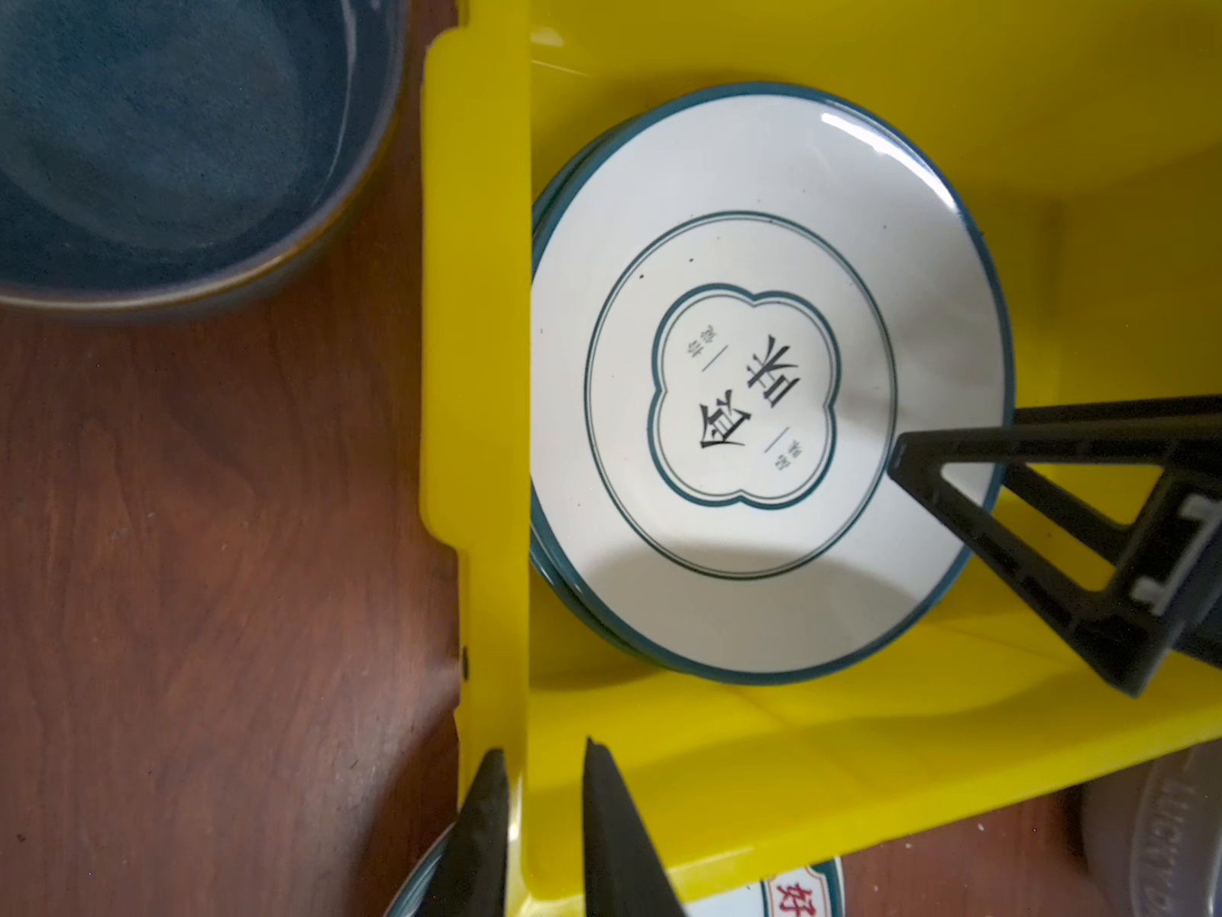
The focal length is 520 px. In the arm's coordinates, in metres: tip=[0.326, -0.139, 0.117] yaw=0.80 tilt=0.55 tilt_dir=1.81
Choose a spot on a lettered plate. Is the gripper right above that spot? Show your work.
Lettered plate: at (767, 303)
Where the gripper would land: (455, 619)
Gap right in the picture: about 0.115 m
Gap up in the picture: about 0.111 m
Picture right, in the arm's axes = (cos(yaw), sin(yaw)) = (cos(0.80), sin(0.80)) = (0.697, 0.717)
Picture up, in the arm's axes = (-sin(yaw), cos(yaw)) = (-0.717, 0.697)
Move = gap right * picture right + gap up * picture up = 0.115 * (0.697, 0.717) + 0.111 * (-0.717, 0.697) = (0.001, 0.160) m
New position = tip + move = (0.326, -0.139) + (0.001, 0.160) = (0.327, 0.021) m
Distance to move = sqrt(0.001^2 + 0.160^2) = 0.160 m
Lined up (within 0.02 m)? 0.160 >= 0.02, so no
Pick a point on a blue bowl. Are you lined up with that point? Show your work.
Blue bowl: at (80, 154)
Where the gripper would land: (455, 619)
Gap right in the picture: about -0.110 m
Gap up in the picture: about 0.139 m
Picture right, in the arm's axes = (cos(yaw), sin(yaw)) = (cos(0.80), sin(0.80)) = (0.697, 0.717)
Picture up, in the arm's axes = (-sin(yaw), cos(yaw)) = (-0.717, 0.697)
Move = gap right * picture right + gap up * picture up = -0.110 * (0.697, 0.717) + 0.139 * (-0.717, 0.697) = (-0.176, 0.018) m
New position = tip + move = (0.326, -0.139) + (-0.176, 0.018) = (0.150, -0.121) m
Distance to move = sqrt((-0.176)^2 + 0.018^2) = 0.177 m
Lined up (within 0.02 m)? 0.177 >= 0.02, so no
